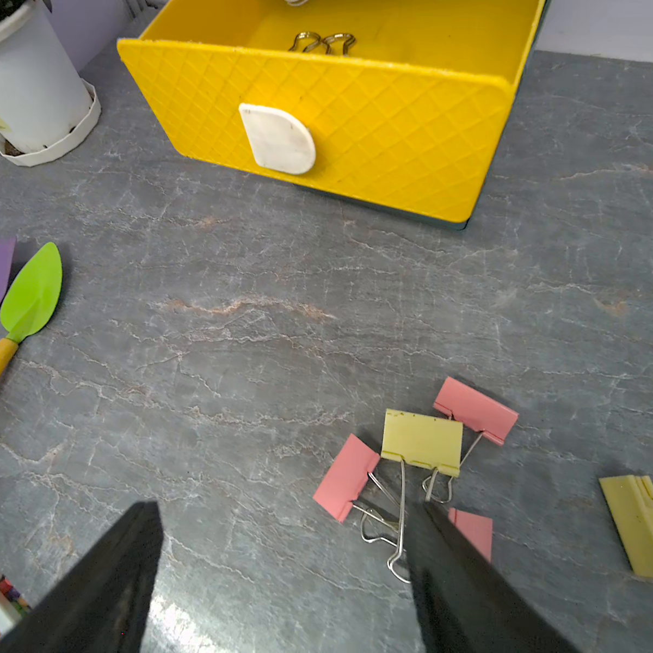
Question: After giving the photo a quarter turn to the left, is the gripper above or below the pale yellow binder clip at <652, 542>?
Answer: Below

Question: To get farther from the pale yellow binder clip at <652, 542>, which way should the gripper slide sideways in the camera's view, left or right?
Answer: Left

